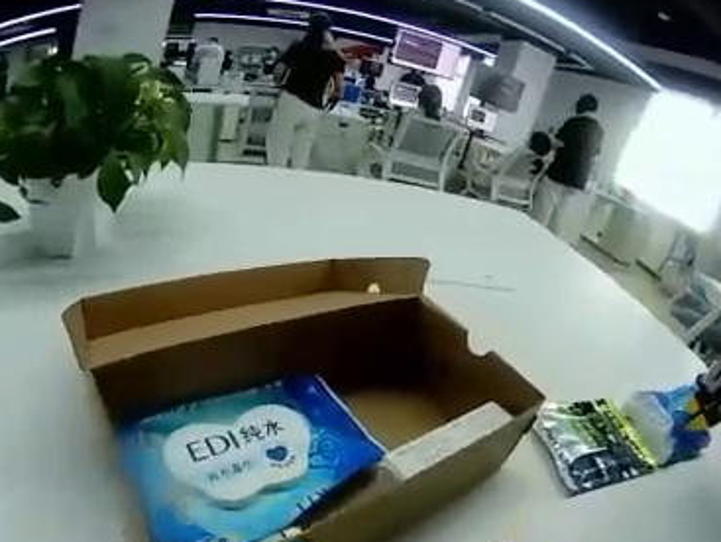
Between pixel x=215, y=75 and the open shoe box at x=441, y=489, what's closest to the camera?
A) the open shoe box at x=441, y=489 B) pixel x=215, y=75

A

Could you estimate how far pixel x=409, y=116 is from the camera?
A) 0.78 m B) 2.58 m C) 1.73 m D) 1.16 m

B

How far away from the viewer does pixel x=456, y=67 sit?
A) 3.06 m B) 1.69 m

A

